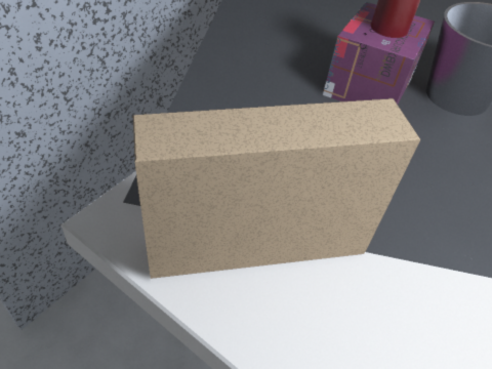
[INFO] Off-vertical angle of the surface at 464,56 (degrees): 10°
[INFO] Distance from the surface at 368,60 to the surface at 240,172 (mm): 237 millimeters
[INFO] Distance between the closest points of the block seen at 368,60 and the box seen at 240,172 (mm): 140 millimeters
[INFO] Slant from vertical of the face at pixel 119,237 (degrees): 90°
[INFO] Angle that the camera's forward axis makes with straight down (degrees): 43°
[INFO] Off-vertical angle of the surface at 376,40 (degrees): 89°
